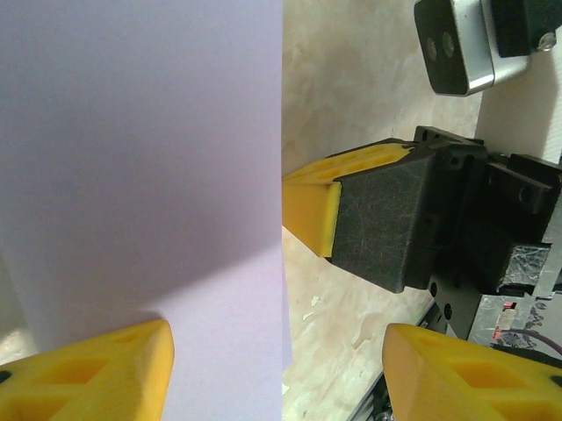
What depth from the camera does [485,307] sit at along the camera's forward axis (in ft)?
0.393

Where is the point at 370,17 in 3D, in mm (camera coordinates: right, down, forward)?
(55, -114, 198)

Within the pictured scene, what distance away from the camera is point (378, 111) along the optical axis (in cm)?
22.7

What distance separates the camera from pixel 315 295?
0.703 feet

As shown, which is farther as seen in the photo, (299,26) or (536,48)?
(299,26)

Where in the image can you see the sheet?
(140, 158)

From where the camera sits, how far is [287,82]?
0.157 m

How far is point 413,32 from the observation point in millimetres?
243

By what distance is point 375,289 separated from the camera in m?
0.282

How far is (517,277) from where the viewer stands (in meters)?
0.113

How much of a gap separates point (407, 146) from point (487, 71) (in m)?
0.041

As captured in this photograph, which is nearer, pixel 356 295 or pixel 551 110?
pixel 551 110

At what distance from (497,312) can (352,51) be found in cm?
14.9

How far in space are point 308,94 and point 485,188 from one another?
90 millimetres

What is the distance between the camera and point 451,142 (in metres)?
0.140

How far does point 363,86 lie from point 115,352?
0.630 feet

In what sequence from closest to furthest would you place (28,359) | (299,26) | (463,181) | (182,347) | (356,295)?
(28,359) → (182,347) → (463,181) → (299,26) → (356,295)

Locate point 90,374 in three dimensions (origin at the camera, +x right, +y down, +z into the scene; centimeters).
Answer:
(-3.9, 3.4, 7.2)
